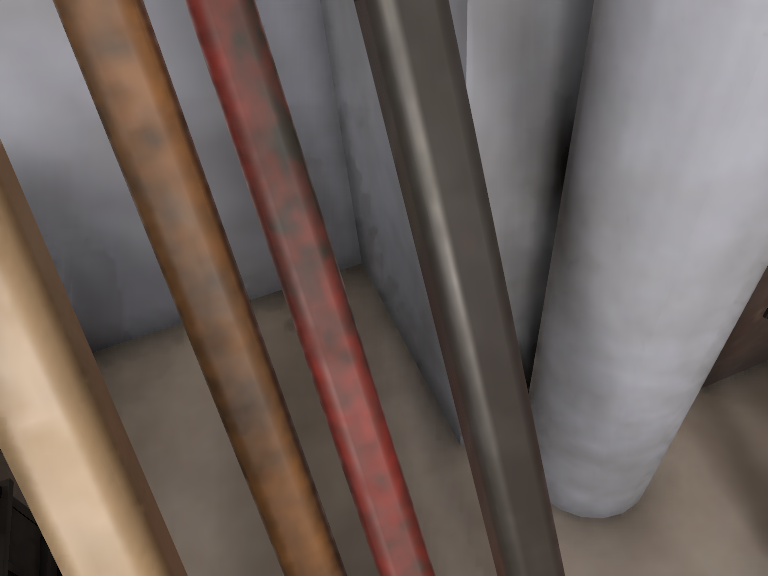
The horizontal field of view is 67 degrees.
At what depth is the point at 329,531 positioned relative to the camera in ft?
1.00

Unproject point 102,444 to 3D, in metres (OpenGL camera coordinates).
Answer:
(-0.079, -0.044, -0.164)

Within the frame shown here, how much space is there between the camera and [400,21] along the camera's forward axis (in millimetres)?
168

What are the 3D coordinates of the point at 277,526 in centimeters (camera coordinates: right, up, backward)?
(-5.2, -11.7, -28.7)

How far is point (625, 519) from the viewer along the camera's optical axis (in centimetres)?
48.2

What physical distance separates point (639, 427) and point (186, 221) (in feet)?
1.00

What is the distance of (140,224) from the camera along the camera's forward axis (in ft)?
1.88

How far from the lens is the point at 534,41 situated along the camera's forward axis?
0.919 ft

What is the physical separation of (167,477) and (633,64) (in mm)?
508

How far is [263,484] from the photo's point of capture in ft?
0.91

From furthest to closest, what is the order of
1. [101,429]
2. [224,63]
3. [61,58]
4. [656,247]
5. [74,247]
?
[74,247], [61,58], [656,247], [224,63], [101,429]

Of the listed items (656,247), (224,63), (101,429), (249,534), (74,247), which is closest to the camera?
(101,429)

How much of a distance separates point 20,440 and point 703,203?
26.0cm

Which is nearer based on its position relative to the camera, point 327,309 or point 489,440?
point 489,440

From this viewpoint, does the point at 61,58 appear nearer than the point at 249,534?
Yes

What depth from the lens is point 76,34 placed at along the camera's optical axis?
0.21m

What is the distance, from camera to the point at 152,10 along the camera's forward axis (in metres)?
0.45

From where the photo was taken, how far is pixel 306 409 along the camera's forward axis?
1.906 ft

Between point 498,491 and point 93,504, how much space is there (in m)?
0.14

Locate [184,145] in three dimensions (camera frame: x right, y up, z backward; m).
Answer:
(-0.079, 0.057, -0.232)

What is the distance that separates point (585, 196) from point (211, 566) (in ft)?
1.37

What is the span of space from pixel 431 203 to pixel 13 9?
406 mm

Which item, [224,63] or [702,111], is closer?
[702,111]
